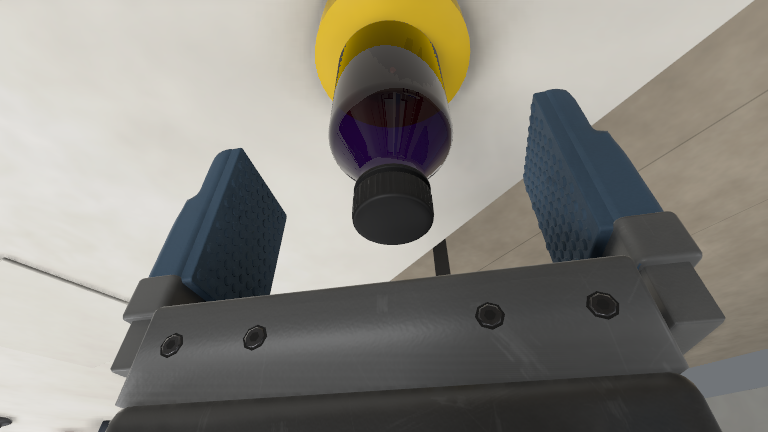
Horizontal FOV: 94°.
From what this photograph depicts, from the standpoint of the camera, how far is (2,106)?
22.0cm

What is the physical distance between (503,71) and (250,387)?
20.3 cm

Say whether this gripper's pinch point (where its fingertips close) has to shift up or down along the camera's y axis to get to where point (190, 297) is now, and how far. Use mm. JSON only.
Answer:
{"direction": "down", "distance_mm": 40}

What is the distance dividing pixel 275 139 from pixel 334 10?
0.342 feet

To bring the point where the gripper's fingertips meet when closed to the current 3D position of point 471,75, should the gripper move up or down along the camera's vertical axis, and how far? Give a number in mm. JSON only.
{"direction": "up", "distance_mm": 62}

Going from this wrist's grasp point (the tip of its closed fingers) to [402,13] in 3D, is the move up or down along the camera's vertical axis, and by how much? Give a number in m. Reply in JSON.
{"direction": "up", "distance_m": 0.069}

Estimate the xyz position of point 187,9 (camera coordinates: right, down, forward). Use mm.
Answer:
(-97, -102, 179)

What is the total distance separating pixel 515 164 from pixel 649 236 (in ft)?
0.654

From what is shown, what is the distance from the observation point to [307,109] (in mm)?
223

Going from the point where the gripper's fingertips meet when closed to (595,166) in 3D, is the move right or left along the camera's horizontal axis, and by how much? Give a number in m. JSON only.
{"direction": "right", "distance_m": 0.047}

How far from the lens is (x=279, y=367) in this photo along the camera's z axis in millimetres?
63

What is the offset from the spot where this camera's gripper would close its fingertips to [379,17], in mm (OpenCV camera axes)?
(-4, -68, 28)

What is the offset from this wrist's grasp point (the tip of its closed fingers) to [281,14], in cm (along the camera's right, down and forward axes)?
(-5.3, -8.2, 5.1)

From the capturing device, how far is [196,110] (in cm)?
22.3

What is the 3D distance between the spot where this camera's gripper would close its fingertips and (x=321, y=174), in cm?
14.5

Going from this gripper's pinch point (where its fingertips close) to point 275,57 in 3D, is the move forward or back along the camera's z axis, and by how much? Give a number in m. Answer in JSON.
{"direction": "forward", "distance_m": 0.068}

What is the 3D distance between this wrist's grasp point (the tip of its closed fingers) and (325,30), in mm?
80

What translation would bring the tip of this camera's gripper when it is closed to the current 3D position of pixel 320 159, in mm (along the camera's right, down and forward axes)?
(-47, -21, 125)

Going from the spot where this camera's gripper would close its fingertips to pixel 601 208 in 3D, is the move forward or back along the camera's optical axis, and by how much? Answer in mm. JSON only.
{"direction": "back", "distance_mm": 52}

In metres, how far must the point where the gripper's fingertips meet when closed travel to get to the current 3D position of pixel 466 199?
0.170
